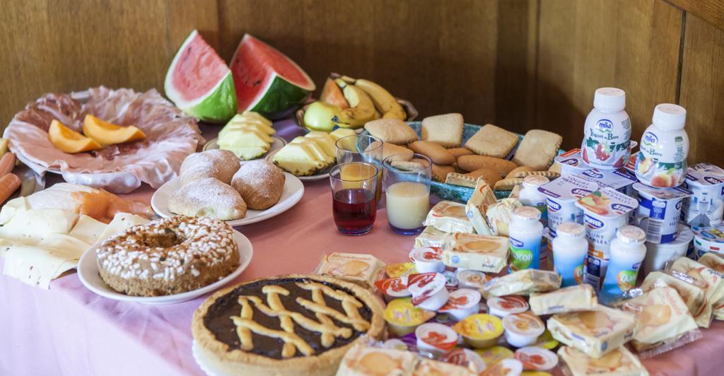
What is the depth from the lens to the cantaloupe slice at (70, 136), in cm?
208.4
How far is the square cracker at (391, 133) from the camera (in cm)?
190.8
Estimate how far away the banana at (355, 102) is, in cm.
220.3
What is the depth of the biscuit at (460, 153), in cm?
186.4
